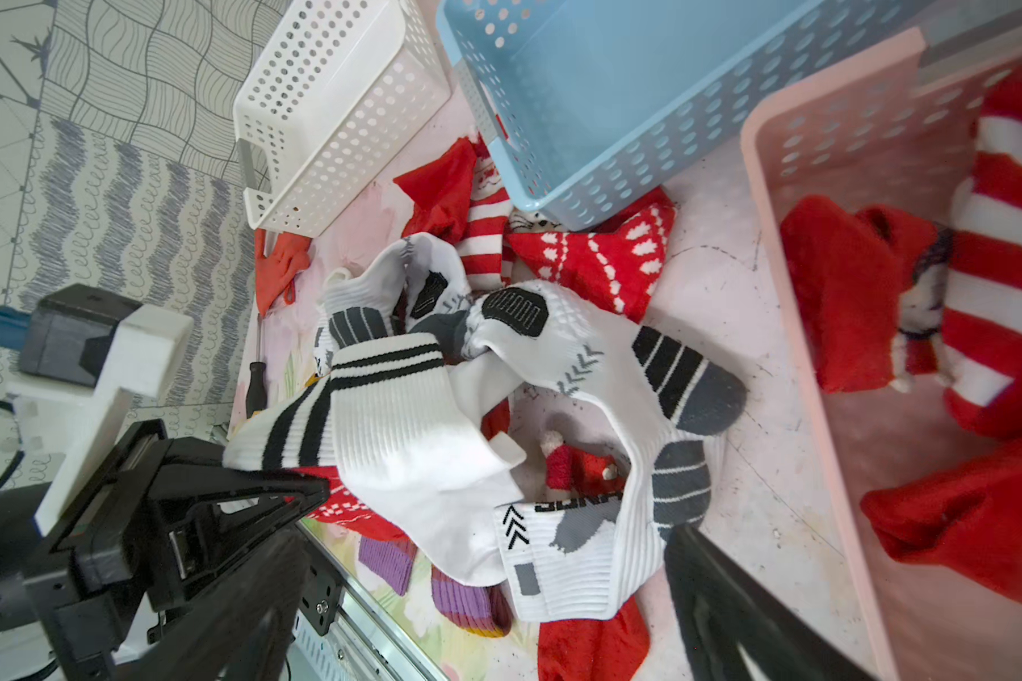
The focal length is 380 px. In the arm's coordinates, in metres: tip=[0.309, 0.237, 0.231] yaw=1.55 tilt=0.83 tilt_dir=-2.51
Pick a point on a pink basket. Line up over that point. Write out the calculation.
Pink basket: at (861, 135)
Going straight down, the gripper lands at: (626, 469)
Error right in the picture ≈ 0.121 m
Error up in the picture ≈ 0.162 m
Picture right, in the arm's axes = (cos(yaw), sin(yaw)) = (cos(1.55), sin(1.55)) = (0.021, 1.000)
Picture up, in the arm's axes = (-sin(yaw), cos(yaw)) = (-1.000, 0.021)
Move = error right * picture right + error up * picture up = 0.121 * (0.021, 1.000) + 0.162 * (-1.000, 0.021) = (-0.159, 0.124) m
New position = tip + move = (0.309, 0.237) + (-0.159, 0.124) = (0.150, 0.361) m
Distance to move = sqrt((-0.159)^2 + 0.124^2) = 0.202 m
Lined up before the move (within 0.02 m)? 0.202 >= 0.02, so no
